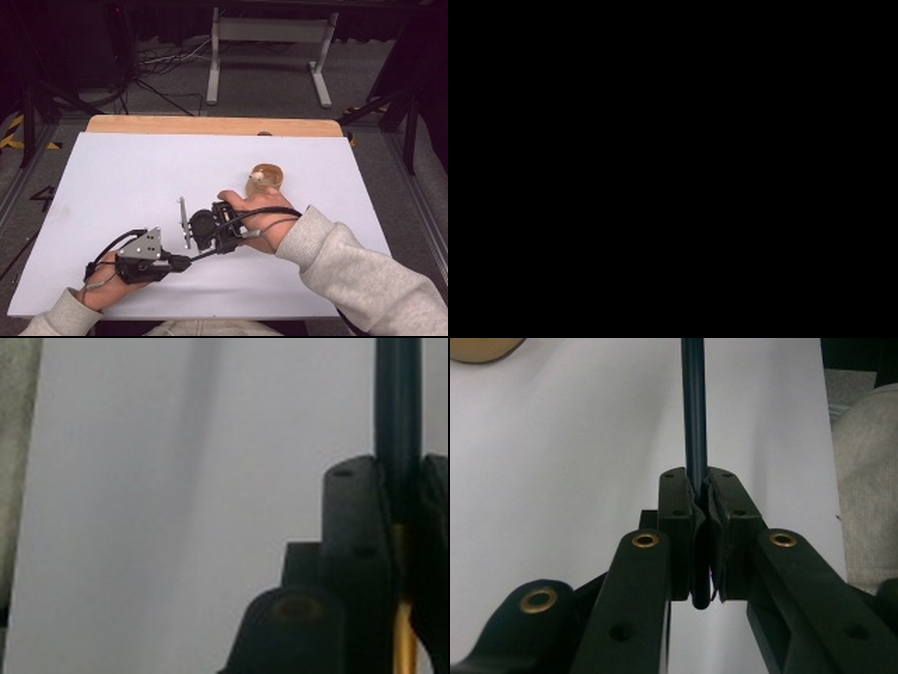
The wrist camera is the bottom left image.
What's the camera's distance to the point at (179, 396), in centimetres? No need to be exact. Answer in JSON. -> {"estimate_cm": 20}
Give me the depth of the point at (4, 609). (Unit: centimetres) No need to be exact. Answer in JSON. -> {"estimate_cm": 29}
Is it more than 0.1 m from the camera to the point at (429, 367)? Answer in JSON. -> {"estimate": true}
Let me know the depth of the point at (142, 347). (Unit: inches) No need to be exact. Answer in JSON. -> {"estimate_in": 8}
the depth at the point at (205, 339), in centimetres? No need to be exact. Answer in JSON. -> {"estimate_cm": 19}
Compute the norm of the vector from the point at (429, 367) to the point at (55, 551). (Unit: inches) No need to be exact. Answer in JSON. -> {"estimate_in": 5}
